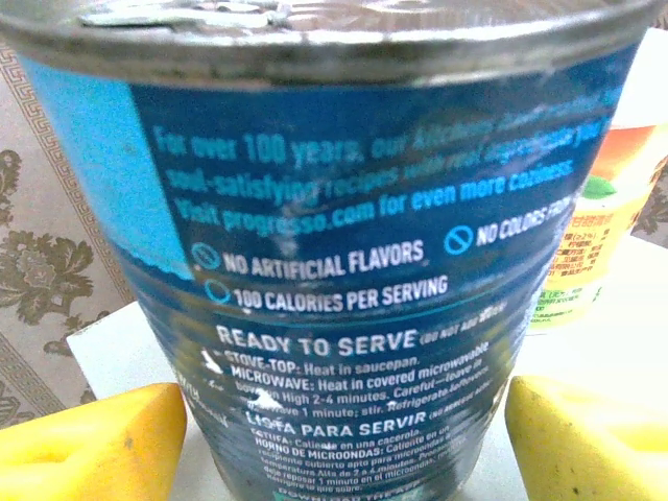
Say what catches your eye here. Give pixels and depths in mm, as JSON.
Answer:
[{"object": "shorter orange can", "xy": [595, 240], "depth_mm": 119}, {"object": "tall blue-labelled can", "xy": [355, 261], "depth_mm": 46}]

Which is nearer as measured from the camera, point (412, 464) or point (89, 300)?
point (412, 464)

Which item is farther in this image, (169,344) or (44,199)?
(44,199)

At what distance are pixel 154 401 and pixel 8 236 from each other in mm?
241

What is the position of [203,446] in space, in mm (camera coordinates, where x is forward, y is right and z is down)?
(118, -39, 57)

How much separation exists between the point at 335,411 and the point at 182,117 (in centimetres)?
4.5

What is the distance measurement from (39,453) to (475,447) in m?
0.085

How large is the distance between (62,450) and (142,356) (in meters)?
0.074

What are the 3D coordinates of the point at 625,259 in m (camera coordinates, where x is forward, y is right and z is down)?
(0.174, 0.125, 0.004)

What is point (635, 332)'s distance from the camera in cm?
14.4

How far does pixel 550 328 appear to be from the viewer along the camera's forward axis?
146 mm

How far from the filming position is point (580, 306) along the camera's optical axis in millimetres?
141

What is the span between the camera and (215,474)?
112 mm

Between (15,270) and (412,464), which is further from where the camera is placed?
(15,270)

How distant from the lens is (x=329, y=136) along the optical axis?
3.9 centimetres

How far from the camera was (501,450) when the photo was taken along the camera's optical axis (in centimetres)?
11.5

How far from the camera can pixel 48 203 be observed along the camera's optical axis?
260 mm

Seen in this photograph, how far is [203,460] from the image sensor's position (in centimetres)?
11.5
